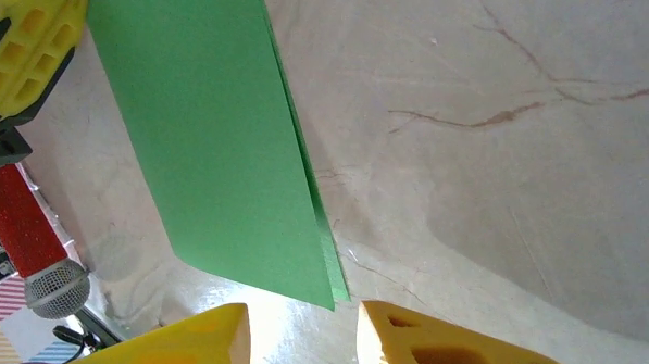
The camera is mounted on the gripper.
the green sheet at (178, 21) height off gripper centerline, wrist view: 55 mm up
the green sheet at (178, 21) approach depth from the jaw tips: 65 mm
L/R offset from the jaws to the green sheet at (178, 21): 37 mm left
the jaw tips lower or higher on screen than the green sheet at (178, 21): lower
